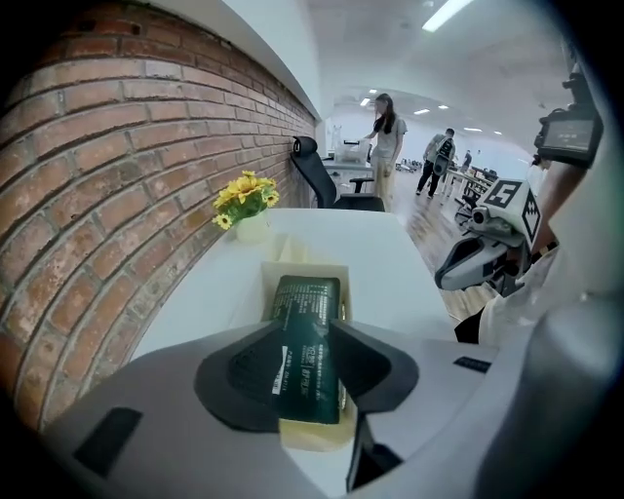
Which has more distance from the camera: the spot at pixel [412, 272] or the spot at pixel [394, 219]?
Answer:
the spot at pixel [394, 219]
I'm checking: the spot at pixel [271, 220] further than 30 cm from the camera? Reply YES or NO.
Answer:
YES
Tell me how far into the scene the spot at pixel [353, 222] sits, measured from the camera. Answer in cm.
Answer:
47.4 cm
What's the distance from my viewpoint to the spot at pixel [422, 218] in cm?
Answer:
215.2 cm
What depth does the camera see the spot at pixel [357, 337] at in cm?
Answer:
7.2 cm
Find the distance between the spot at pixel [331, 218] and the camera. Answer in cm.
Answer:
49.9 cm
What's the 3D distance the spot at pixel [394, 219] to the spot at pixel [353, 222] in cm?
Answer:
16.6 cm
